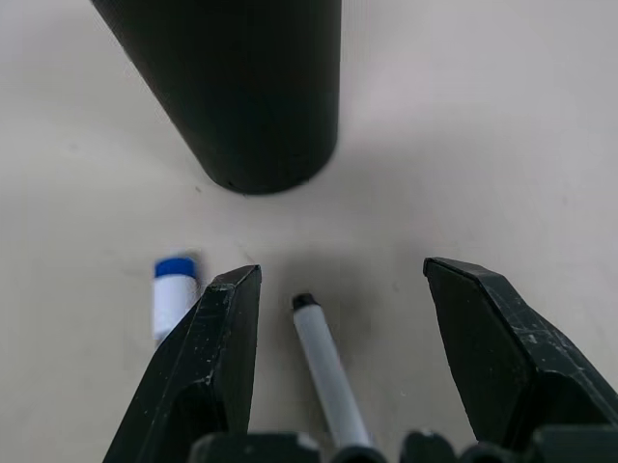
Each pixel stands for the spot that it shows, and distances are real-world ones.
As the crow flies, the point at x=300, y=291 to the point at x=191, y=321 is 77 mm.
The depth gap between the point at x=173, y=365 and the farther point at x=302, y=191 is 104 mm.
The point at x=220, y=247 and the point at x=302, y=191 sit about 42 mm from each other.
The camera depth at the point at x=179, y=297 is 136 mm.
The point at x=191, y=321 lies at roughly 70 mm from the camera.
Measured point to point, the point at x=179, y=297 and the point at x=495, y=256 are 118 mm apart.
